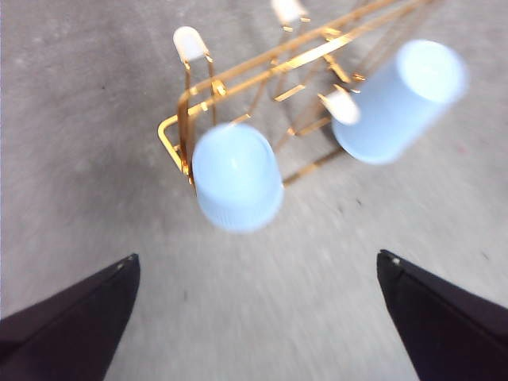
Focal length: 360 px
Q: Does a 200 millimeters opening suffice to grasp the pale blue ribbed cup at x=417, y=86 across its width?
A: yes
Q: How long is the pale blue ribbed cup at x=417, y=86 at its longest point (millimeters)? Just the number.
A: 128
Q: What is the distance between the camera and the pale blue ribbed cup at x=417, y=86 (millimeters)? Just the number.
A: 287
